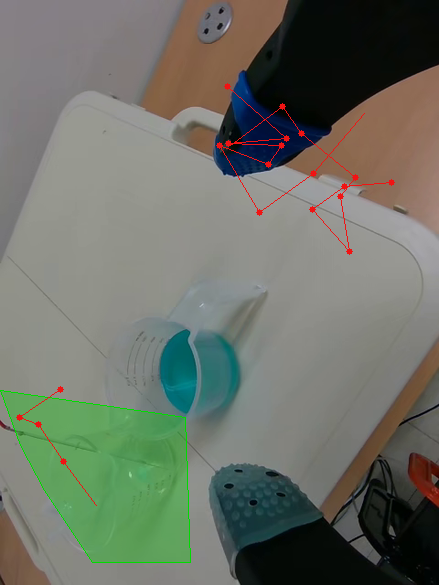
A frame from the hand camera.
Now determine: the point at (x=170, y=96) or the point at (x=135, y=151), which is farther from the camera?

The point at (x=170, y=96)

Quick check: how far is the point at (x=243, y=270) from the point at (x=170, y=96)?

~52.3 centimetres

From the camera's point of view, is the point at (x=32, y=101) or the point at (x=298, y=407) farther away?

The point at (x=32, y=101)

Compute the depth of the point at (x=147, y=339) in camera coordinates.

~31.7 centimetres

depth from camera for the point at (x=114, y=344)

~30.6 centimetres

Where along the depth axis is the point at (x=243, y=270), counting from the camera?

~34.6 centimetres

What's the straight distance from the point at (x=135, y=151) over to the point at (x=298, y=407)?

~34.6 centimetres

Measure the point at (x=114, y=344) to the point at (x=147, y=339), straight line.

~2.8 centimetres

